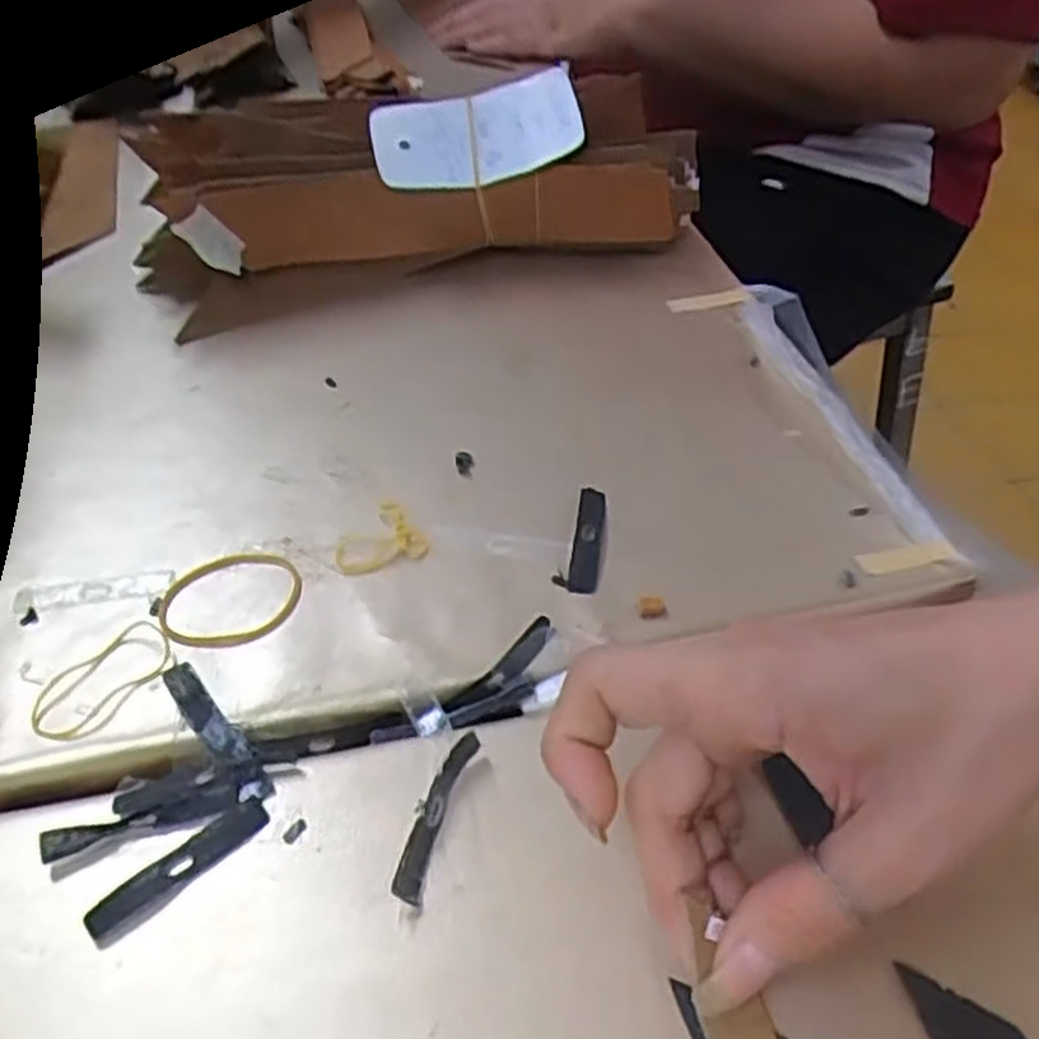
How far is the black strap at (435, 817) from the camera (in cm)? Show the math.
Edges: (468, 732), (402, 903)
Actual size ≈ 5.3 cm
Size in pixels = √((468 - 402)² + (903 - 732)²) = 183 px
Focal length ≈ 950 px
Distance from the camera = focal length × actual size / size in pixels = 950 × 5.3 / 183 = 27.5 cm
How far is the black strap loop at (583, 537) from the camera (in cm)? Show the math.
Edges: (603, 493), (571, 593)
Actual size ≈ 3.9 cm
Size in pixels = √((603 - 571)² + (593 - 493)²) = 105 px
Distance from the camera = focal length × actual size / size in pixels = 950 × 3.9 / 105 = 35.3 cm
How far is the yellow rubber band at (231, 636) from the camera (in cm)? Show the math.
Edges: (159, 629), (300, 575)
Actual size ≈ 5.2 cm
Size in pixels = √((300 - 159)² + (629 - 575)²) = 151 px
Distance from the camera = focal length × actual size / size in pixels = 950 × 5.2 / 151 = 32.7 cm
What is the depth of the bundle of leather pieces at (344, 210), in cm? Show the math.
Edges: (140, 254), (697, 173)
Actual size ≈ 29.6 cm
Size in pixels = √((697 - 140)² + (254 - 173)²) = 563 px
Distance from the camera = focal length × actual size / size in pixels = 950 × 29.6 / 563 = 49.9 cm
